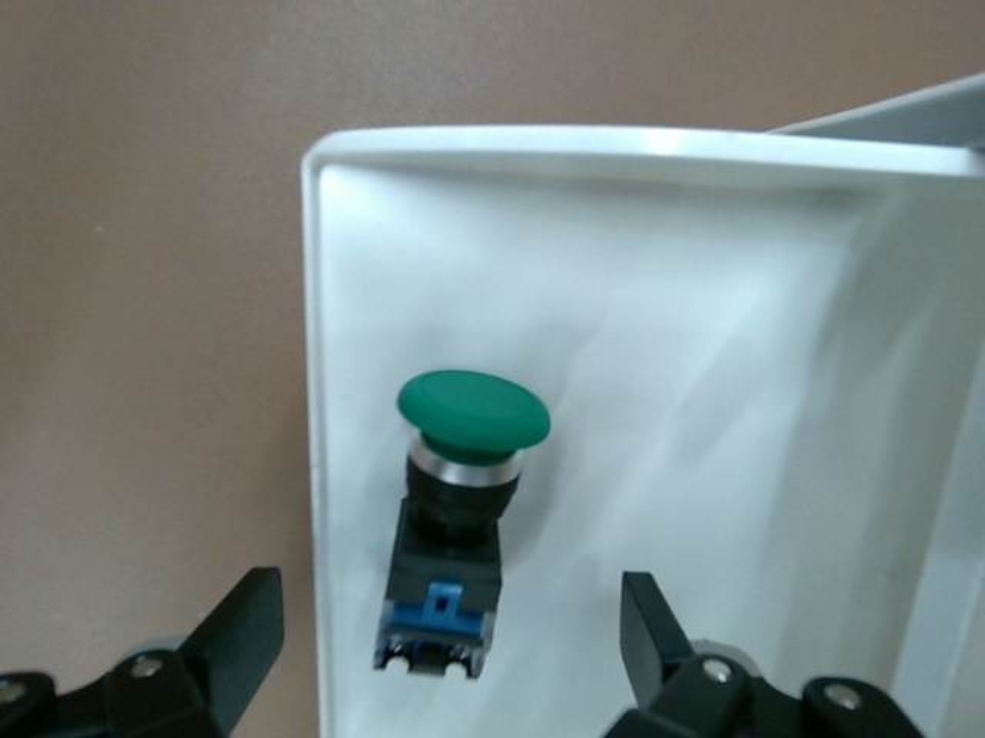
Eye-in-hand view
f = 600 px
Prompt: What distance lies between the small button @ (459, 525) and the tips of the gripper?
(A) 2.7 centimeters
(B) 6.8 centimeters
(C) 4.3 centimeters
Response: (A) 2.7 centimeters

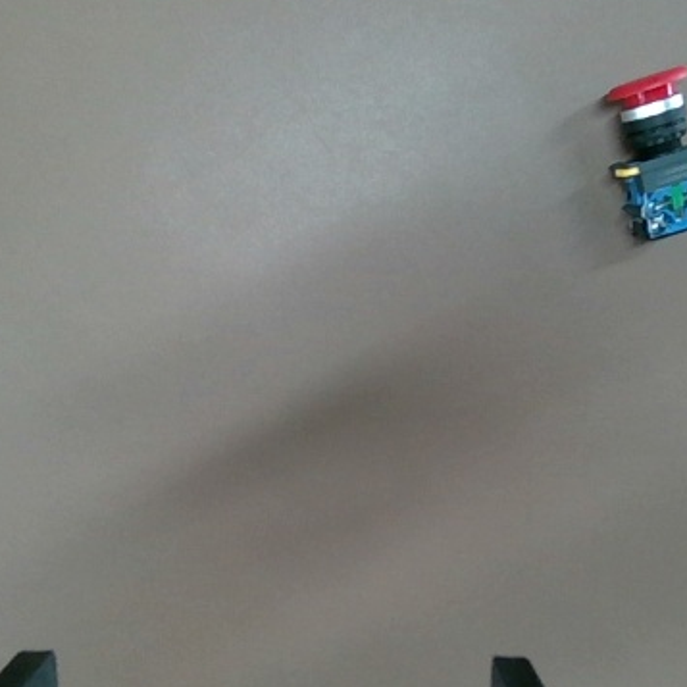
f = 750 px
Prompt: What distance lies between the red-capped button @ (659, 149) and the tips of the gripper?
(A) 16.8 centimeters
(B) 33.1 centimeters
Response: (B) 33.1 centimeters

